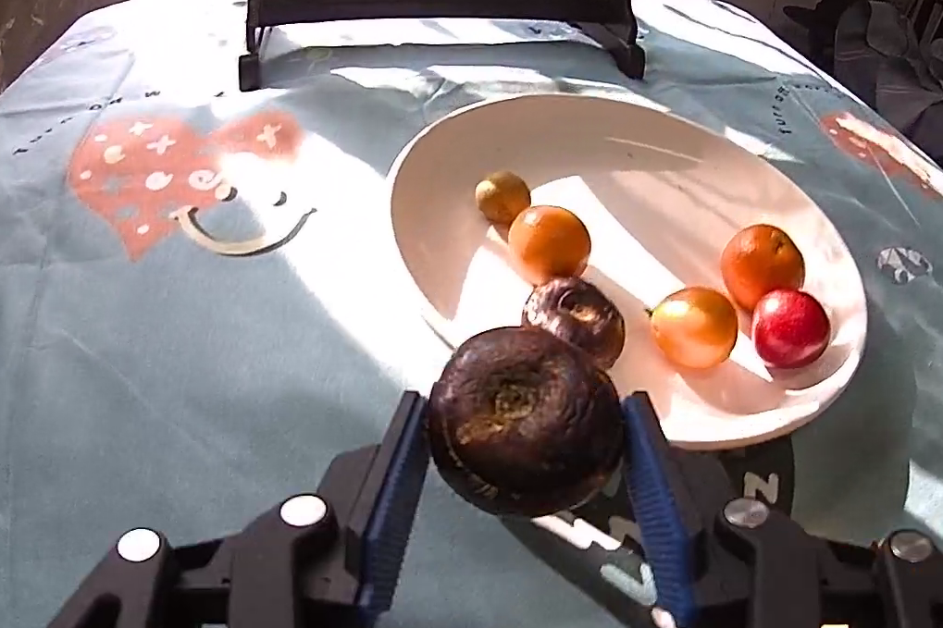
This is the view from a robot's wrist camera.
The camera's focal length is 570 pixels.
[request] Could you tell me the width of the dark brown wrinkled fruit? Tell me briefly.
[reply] About 0.040 meters.
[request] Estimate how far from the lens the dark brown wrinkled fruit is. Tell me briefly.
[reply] Depth: 0.111 meters.
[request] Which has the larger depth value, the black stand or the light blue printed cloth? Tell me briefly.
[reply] the black stand
